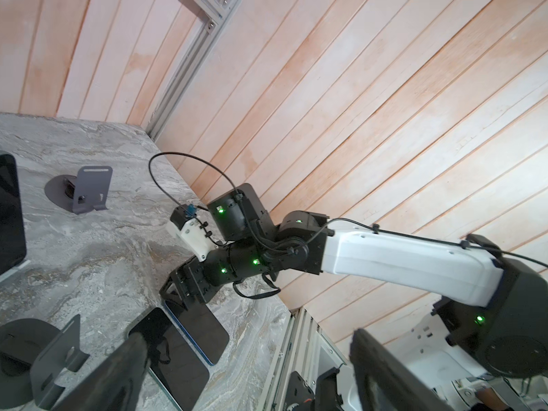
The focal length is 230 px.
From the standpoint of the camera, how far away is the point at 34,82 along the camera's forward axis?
1.293 ft

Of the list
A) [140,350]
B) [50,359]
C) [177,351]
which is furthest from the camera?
[177,351]

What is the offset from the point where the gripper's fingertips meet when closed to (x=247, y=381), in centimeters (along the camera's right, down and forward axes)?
(-4.2, 26.6, 34.2)

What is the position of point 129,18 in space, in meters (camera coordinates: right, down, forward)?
(-0.306, -0.369, 0.462)

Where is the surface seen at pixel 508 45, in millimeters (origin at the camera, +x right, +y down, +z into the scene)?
(458, -297, 525)

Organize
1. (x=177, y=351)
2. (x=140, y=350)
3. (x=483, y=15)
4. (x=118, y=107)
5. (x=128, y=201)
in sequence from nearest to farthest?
(x=140, y=350), (x=177, y=351), (x=128, y=201), (x=483, y=15), (x=118, y=107)

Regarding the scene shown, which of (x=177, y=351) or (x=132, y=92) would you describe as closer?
(x=177, y=351)

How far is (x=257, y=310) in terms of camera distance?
57.8 cm

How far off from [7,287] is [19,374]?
0.102 meters

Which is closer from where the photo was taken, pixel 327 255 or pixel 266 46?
pixel 327 255

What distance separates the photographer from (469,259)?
29.4cm

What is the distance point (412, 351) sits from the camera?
0.356 m

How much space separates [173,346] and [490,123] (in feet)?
2.488

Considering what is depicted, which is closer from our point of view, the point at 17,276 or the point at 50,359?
the point at 50,359

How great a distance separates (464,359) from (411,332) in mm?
63

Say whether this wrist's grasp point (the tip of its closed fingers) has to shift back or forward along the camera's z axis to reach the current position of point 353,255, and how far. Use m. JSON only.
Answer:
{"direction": "forward", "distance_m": 0.219}

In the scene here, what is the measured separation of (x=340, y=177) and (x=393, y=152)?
0.438ft

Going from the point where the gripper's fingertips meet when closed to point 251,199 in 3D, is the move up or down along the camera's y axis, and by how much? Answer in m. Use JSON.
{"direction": "up", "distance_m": 0.061}

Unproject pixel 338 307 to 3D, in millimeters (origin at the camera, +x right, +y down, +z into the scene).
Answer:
(194, 295, 731)

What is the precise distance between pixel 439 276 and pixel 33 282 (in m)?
0.525

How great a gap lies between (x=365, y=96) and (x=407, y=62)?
9.9 centimetres

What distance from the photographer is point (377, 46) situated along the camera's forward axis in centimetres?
57.3

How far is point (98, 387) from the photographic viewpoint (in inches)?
2.33

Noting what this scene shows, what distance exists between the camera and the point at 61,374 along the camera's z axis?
0.805 ft

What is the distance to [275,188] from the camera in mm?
702

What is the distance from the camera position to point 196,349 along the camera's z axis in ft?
1.286

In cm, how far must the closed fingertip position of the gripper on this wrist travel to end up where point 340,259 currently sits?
24.1
